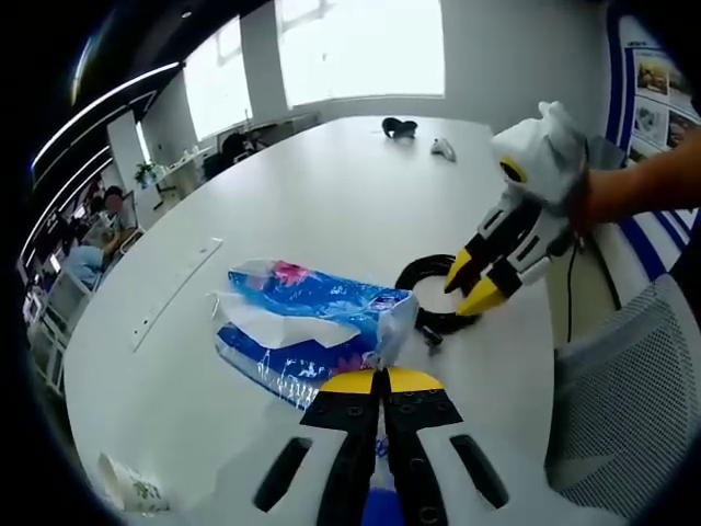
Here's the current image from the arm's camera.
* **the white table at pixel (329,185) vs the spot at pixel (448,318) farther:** white table at pixel (329,185)
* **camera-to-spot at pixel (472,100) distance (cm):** 143.2
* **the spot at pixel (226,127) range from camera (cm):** 245.0
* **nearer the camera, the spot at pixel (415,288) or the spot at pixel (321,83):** spot at pixel (415,288)
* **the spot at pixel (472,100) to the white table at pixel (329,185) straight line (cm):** 179.9
